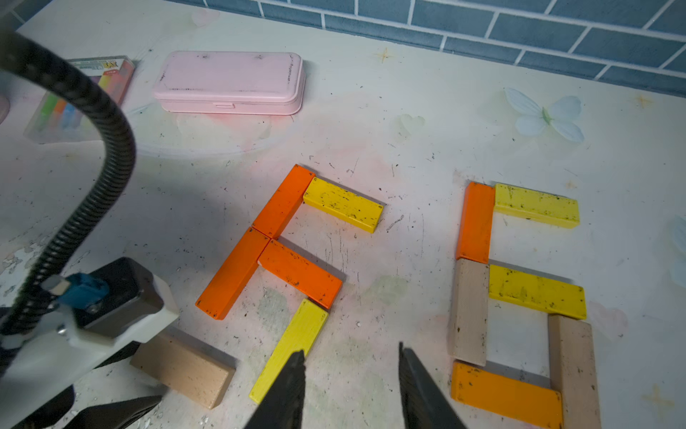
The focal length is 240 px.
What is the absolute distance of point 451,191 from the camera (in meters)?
0.298

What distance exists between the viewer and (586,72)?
38.4 centimetres

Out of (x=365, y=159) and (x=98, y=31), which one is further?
(x=98, y=31)

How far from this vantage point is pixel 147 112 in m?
0.357

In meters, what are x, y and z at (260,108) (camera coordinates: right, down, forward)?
(-0.120, -0.147, 0.336)

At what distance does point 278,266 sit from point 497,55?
465 mm

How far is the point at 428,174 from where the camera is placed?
308 millimetres

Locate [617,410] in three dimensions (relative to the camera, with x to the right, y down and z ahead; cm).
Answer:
(24.0, 15.5, 21.2)

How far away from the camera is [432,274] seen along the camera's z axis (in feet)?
0.855

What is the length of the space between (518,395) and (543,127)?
315 mm

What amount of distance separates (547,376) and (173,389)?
34.9 cm

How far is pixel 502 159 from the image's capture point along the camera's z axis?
315 millimetres

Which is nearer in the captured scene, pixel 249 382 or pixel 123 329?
pixel 123 329

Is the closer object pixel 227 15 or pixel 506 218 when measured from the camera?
pixel 506 218

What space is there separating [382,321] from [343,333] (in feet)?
0.134

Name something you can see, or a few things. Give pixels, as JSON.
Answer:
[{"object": "ribbed black cable", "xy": [120, 148]}]

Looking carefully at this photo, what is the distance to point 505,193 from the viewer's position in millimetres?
279

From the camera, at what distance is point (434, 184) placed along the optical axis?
30.3cm
